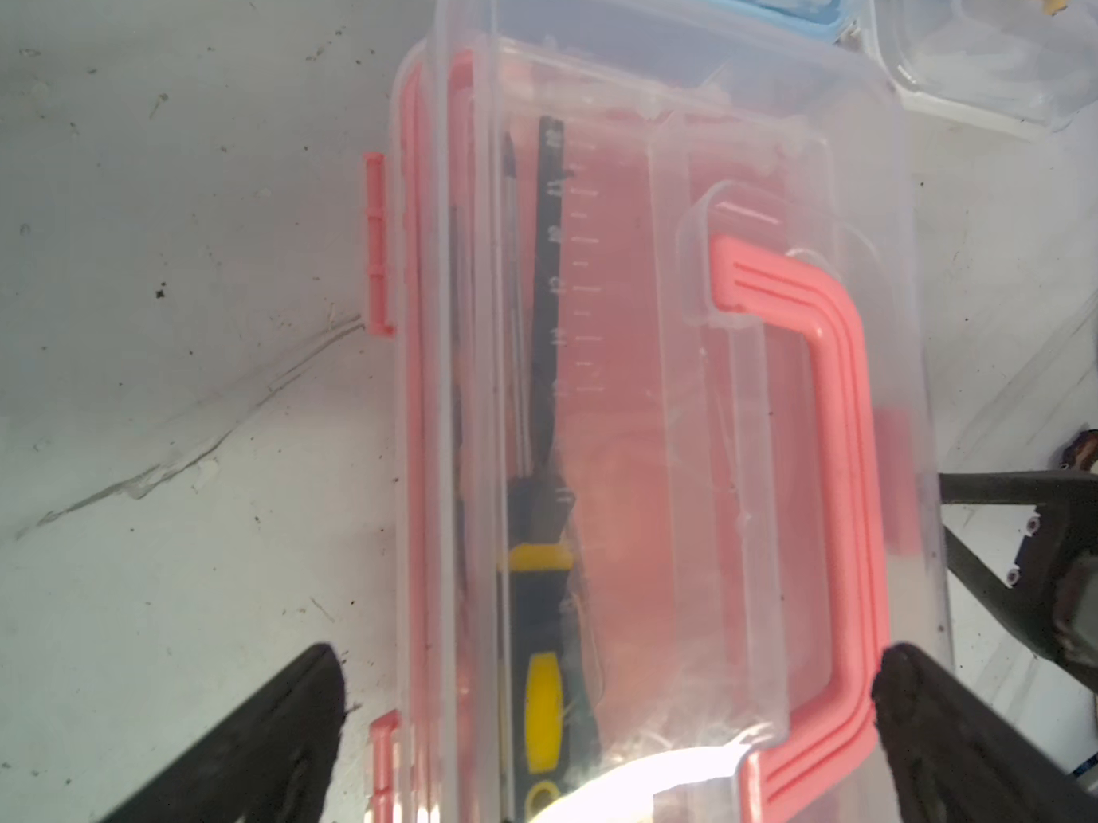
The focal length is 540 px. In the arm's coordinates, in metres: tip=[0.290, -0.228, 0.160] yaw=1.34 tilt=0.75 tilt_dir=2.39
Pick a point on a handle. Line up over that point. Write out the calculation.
Handle: at (771, 287)
Spot straight below the gripper: (476, 556)
Gap right in the image ≈ 0.045 m
Gap up in the image ≈ 0.075 m
Image right, in the arm's axes = (cos(yaw), sin(yaw)) = (cos(1.34), sin(1.34)) = (0.229, 0.973)
Image up, in the arm's axes = (-sin(yaw), cos(yaw)) = (-0.973, 0.229)
Move = gap right × image right + gap up × image up = 0.045 × (0.229, 0.973) + 0.075 × (-0.973, 0.229) = (-0.063, 0.061) m
Target = tip + move = (0.290, -0.228) + (-0.063, 0.061) = (0.227, -0.167) m
Length of the move = √((-0.063)² + 0.061²) = 0.088 m
Lined up to begin with (within 0.02 m)? 0.088 ≥ 0.02, so no
